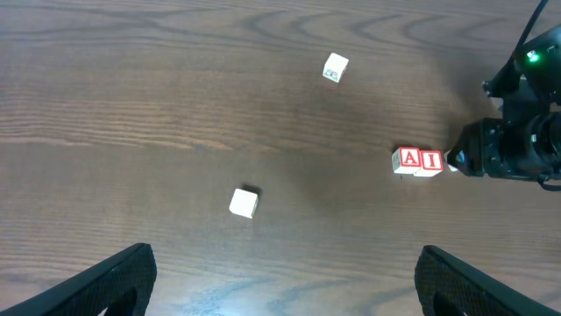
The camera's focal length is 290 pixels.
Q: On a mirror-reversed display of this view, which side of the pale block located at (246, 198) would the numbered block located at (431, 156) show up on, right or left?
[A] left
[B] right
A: A
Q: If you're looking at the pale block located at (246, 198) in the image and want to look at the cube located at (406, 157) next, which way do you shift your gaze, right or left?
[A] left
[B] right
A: B
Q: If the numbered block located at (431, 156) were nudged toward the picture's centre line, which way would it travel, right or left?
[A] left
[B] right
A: A
